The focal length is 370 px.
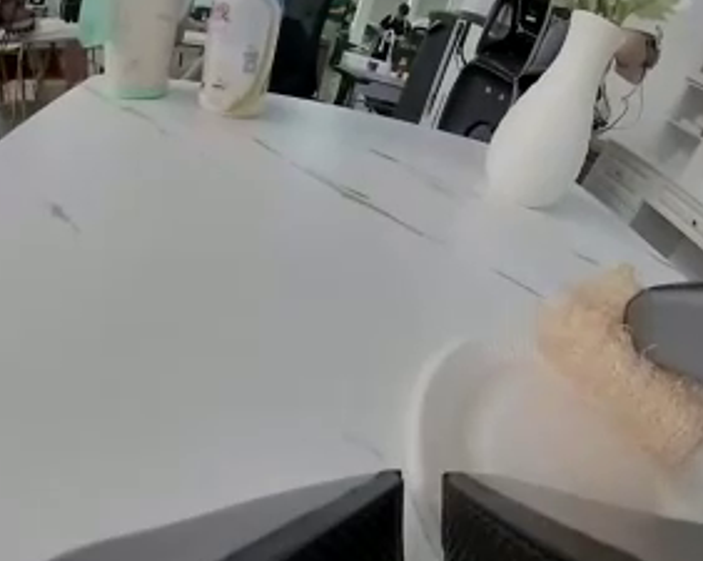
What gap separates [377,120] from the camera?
480 mm

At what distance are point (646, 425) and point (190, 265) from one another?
213 millimetres

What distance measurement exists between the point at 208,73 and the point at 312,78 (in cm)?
153.0

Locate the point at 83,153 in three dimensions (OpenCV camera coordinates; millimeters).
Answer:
(-195, -91, 244)

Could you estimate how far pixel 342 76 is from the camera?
1.544 m

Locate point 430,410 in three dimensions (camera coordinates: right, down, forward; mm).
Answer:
(29, 50, 138)

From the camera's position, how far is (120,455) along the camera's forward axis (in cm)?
10.6

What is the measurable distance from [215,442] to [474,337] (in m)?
0.130

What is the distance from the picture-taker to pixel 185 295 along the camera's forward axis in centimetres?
16.6

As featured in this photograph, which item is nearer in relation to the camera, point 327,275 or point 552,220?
point 327,275

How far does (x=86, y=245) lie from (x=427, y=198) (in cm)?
25.0

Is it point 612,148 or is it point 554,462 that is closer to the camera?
point 554,462

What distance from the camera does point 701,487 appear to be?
12.7 cm

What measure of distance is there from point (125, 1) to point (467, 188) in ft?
1.223

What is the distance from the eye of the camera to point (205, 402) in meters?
0.128

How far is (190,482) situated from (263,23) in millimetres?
360

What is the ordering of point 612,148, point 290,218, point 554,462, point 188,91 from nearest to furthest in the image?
point 554,462 → point 290,218 → point 188,91 → point 612,148

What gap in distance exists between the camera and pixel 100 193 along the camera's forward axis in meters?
0.211

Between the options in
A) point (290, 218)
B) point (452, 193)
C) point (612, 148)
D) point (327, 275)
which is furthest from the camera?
point (612, 148)

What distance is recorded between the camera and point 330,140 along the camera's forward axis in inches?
14.55

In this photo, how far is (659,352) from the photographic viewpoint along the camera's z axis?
105mm

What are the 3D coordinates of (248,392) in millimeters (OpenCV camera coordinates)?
(-39, 41, 135)

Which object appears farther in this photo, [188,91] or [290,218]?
[188,91]
